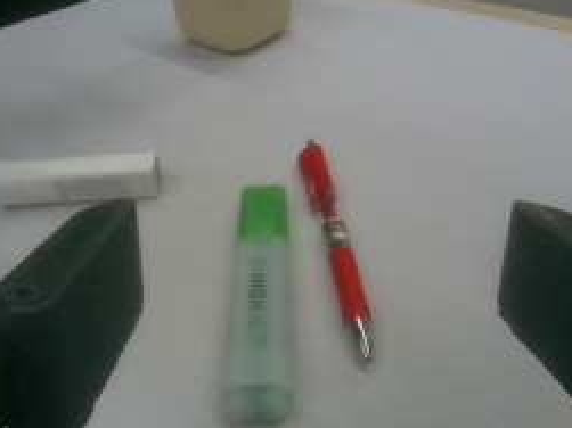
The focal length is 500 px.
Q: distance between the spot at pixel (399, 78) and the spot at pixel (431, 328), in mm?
~224 mm
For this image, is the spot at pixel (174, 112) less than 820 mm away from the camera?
yes
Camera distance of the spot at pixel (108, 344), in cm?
Depth: 8 cm.
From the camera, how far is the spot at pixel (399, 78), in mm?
It's roughly 368 mm from the lens.
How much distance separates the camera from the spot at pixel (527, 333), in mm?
Approximately 88 mm.
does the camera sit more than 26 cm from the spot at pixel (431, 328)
no
